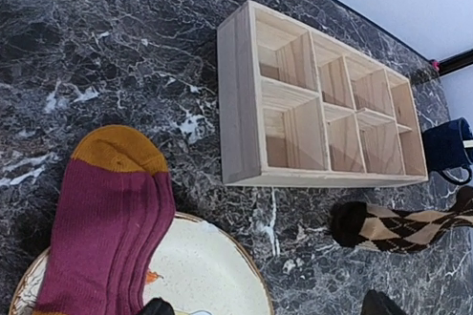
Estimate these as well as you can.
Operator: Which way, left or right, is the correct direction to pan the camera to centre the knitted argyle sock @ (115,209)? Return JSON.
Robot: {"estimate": "left"}
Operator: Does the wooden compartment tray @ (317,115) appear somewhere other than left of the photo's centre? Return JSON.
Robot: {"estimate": "yes"}
